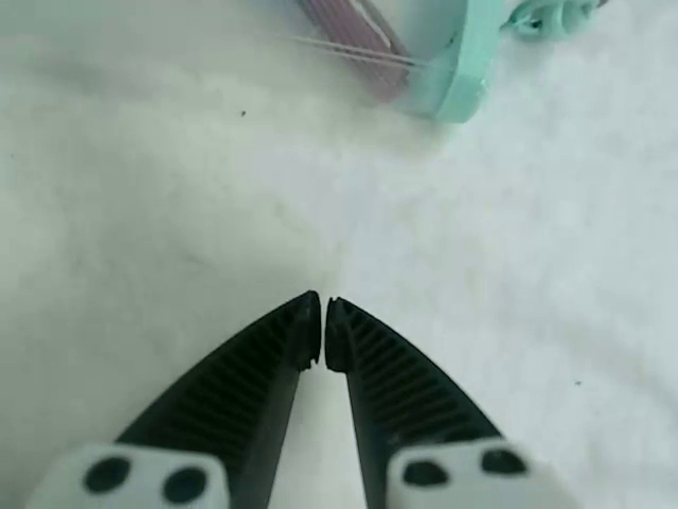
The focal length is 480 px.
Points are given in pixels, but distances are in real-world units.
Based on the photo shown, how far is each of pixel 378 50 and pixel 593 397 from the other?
0.149 meters

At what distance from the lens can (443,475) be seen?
0.078 meters

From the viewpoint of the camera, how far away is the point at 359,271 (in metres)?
0.170

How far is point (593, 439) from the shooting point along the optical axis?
172mm

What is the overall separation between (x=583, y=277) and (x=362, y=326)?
0.106 meters

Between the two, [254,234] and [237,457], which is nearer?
[237,457]

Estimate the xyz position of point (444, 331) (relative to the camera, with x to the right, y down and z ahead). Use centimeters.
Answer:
(3.4, 2.8, 17.3)

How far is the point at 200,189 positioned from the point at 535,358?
0.134 meters

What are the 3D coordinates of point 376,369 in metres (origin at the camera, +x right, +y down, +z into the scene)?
(0.006, 0.026, 0.106)

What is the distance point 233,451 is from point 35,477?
0.104 meters

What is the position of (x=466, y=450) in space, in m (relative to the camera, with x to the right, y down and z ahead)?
(0.020, 0.033, 0.081)

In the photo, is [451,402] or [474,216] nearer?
[451,402]

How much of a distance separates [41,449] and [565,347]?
179mm

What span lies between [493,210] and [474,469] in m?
0.123

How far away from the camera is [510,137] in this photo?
0.624 feet

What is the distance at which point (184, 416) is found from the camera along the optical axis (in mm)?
91

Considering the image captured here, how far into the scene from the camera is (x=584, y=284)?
0.602 feet

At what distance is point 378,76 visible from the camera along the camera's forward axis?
0.180 meters

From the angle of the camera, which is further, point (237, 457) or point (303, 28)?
point (303, 28)

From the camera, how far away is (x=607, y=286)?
0.185 metres

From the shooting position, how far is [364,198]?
6.85 inches
